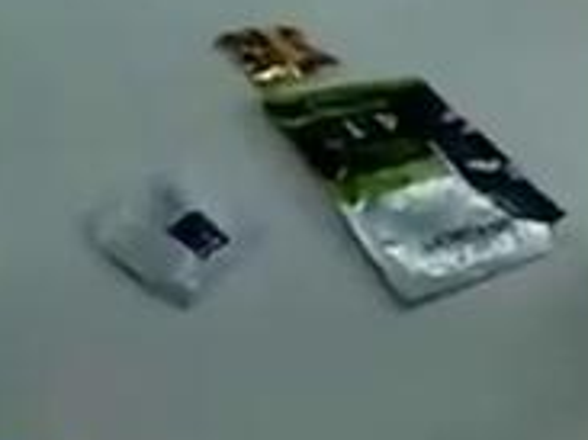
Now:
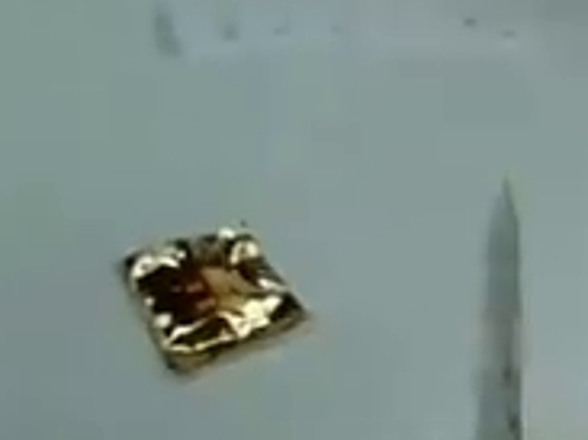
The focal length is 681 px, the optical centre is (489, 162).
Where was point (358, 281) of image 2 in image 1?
[376, 60]
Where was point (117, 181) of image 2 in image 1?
[213, 2]
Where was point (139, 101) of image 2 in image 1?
out of view
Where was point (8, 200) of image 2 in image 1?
[137, 8]
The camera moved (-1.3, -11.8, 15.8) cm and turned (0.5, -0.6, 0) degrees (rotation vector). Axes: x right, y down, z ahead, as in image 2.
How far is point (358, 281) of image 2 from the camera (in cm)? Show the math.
Match in image 1: (376, 60)
Lens distortion: small
Without the rotation = (376, 60) rotated by (-0.5, 0.6, 0) degrees = (383, 66)
Shift in y = 66 - 281 = -215 px
Pixels from centre = 66 - 162 = -96 px
Depth = (focal length * move down - pixels from centre * move ahead) / shift = (681 * (-11.8) - (-96) * 15.8) / (-215) = (-8035.8 - (-1516.8)) / (-215) = -6519 / (-215) = 30.3 cm
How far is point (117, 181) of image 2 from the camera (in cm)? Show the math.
Match in image 1: (213, 2)
Lens distortion: too large to triangulate
Estimated depth ≈ 29.1 cm
